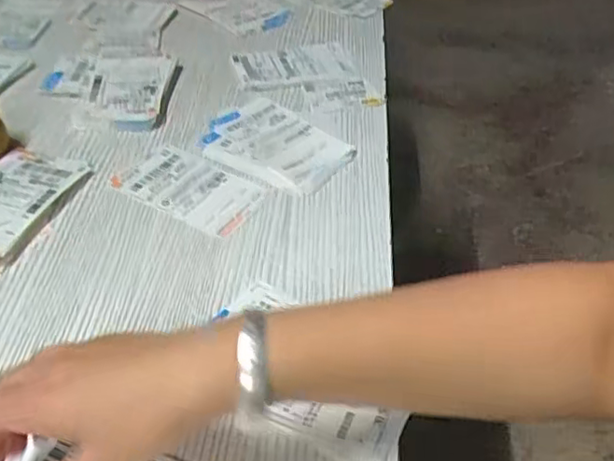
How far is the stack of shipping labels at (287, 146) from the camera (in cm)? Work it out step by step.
Edge pixels: (215, 118), (332, 176)
Real size ≈ 12.5 cm
Size in the image = √((332 − 215)² + (176 − 118)²) = 131 px
Focal length ≈ 620 px
Distance from the camera = focal length × real size ÷ size in the image = 620 × 12.5 ÷ 131 = 59.2 cm
